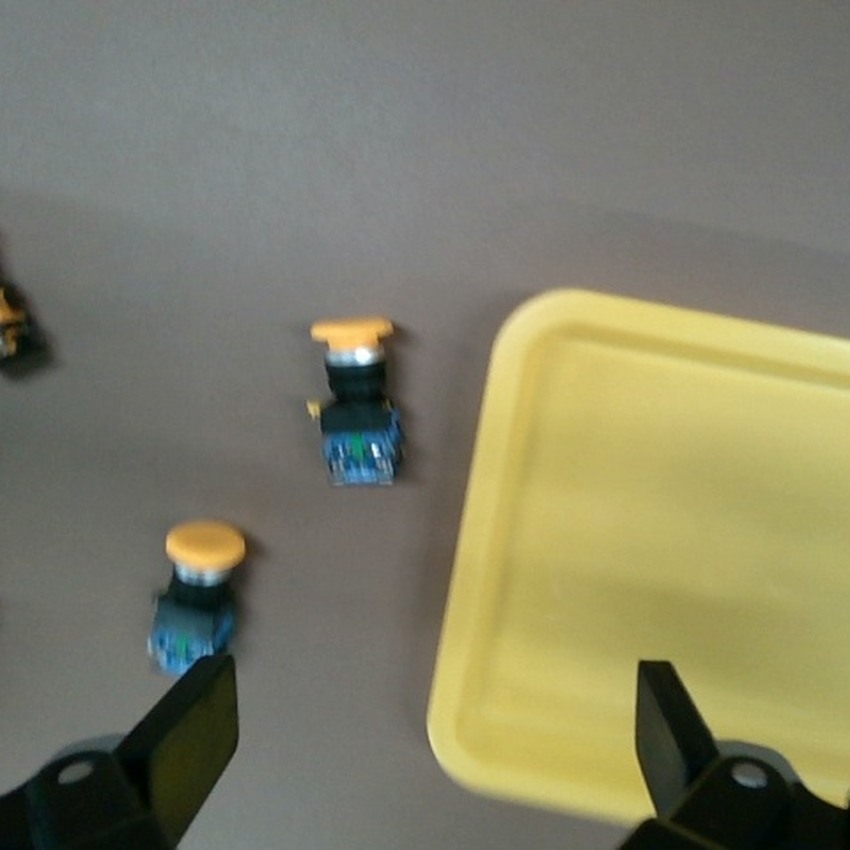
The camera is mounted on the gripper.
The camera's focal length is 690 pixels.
> Before I do anything, I need to know how wide the yellow button at (208, 544) is. Roughly is fine.
4 centimeters
> Find the distance between the yellow button at (208, 544) and the camera. Roughly is fine.
36 centimeters
